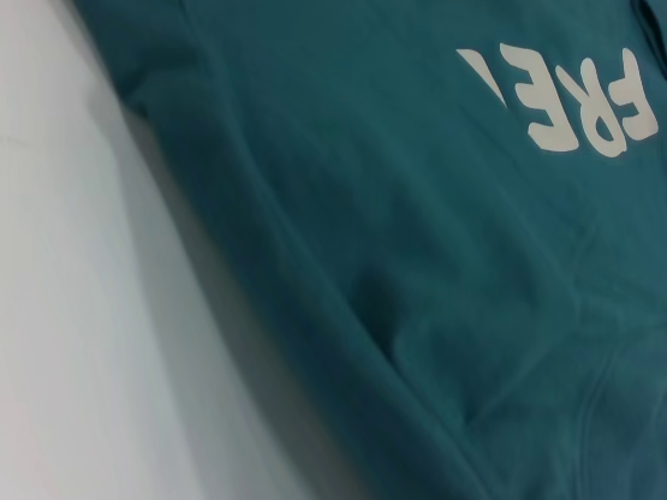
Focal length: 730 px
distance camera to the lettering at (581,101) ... 13.9 inches
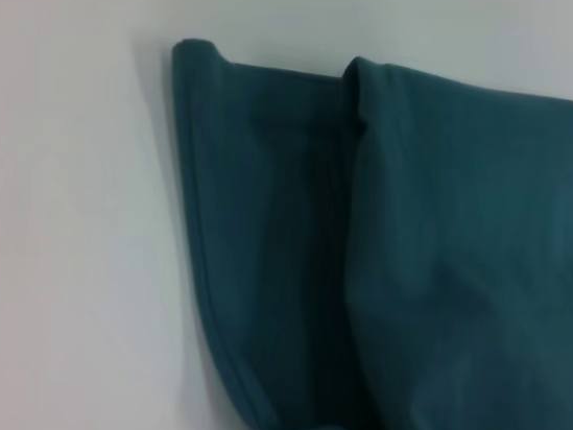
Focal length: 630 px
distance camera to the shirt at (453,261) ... 10.0 inches
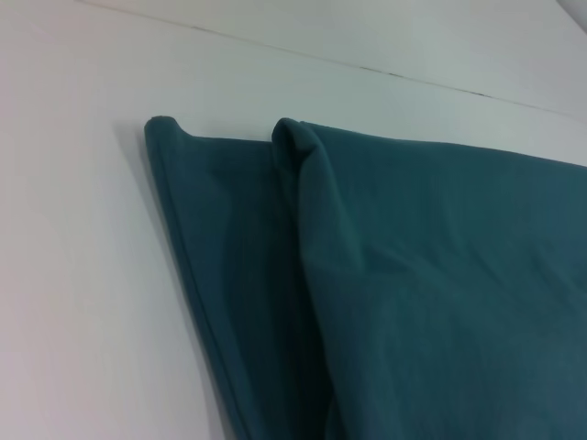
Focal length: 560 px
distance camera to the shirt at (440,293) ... 11.7 inches
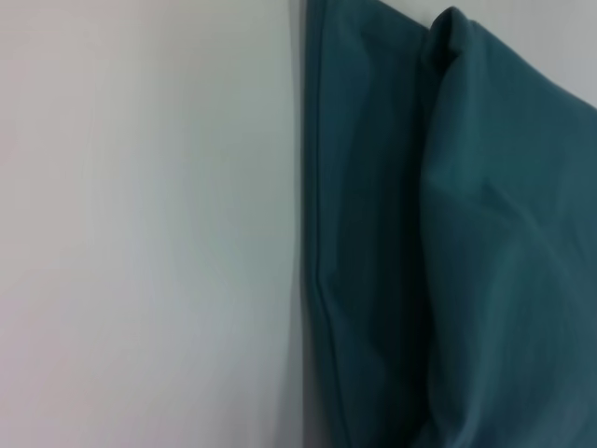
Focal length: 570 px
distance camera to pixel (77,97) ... 6.7 inches
